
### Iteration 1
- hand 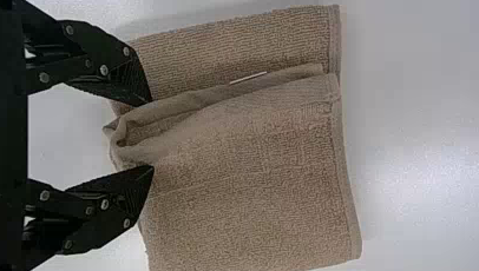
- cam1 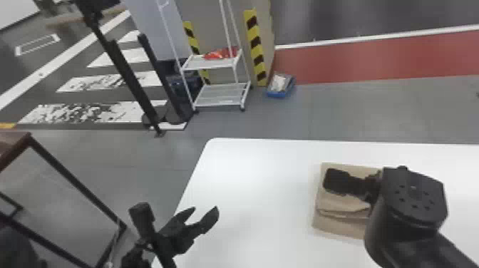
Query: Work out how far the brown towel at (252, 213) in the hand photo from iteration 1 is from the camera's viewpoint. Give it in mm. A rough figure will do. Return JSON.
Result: {"result_mm": 216}
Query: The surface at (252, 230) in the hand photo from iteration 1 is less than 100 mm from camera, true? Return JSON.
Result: {"result": false}

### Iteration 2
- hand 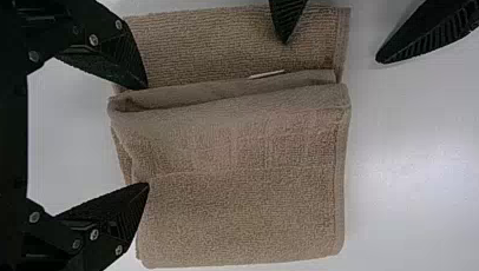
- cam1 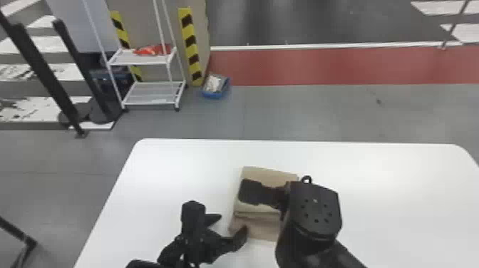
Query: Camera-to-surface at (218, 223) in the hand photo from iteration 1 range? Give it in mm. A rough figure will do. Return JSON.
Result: {"result_mm": 221}
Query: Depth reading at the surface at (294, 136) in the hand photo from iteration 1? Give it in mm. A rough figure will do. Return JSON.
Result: {"result_mm": 209}

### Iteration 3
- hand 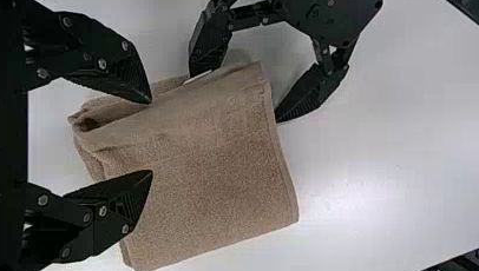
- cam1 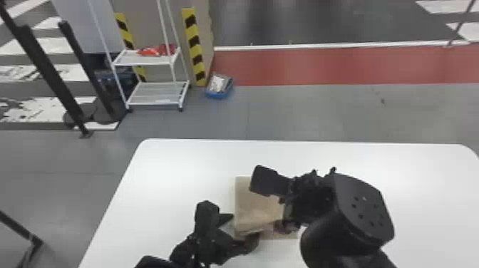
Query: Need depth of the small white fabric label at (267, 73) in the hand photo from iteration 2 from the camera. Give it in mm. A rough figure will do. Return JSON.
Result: {"result_mm": 207}
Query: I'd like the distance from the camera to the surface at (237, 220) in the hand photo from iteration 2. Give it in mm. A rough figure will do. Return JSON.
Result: {"result_mm": 218}
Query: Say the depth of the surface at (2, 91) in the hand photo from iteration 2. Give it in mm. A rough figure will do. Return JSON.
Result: {"result_mm": 92}
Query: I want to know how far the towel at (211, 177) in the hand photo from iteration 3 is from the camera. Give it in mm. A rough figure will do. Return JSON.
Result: {"result_mm": 268}
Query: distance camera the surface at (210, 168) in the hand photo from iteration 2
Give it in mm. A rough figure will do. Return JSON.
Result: {"result_mm": 209}
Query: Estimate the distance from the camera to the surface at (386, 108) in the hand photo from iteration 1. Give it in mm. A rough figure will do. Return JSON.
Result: {"result_mm": 225}
